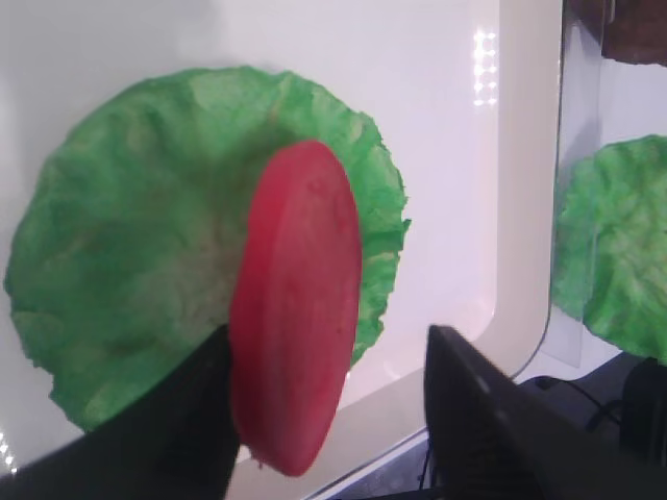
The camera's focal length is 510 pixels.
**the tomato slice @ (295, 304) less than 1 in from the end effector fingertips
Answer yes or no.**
yes

